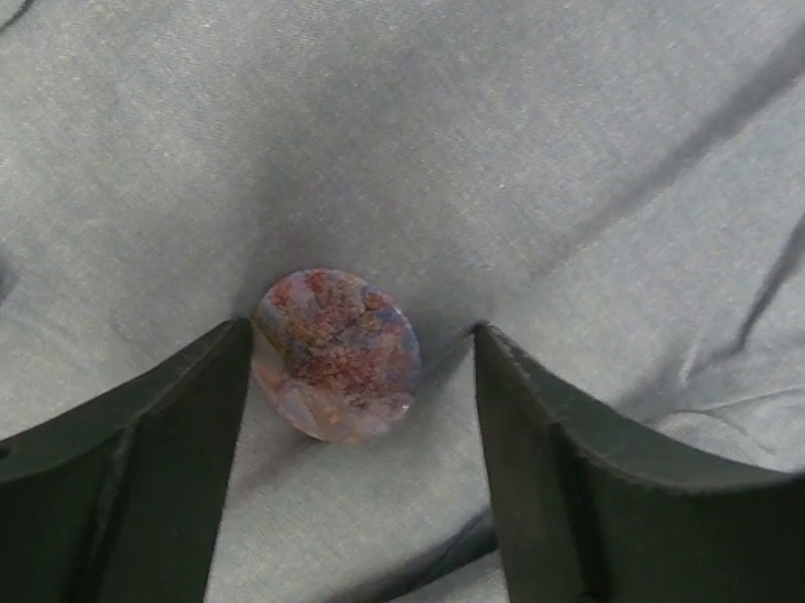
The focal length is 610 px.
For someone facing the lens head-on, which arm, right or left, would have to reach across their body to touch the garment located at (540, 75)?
Right.

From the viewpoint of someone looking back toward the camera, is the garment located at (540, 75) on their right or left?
Left.

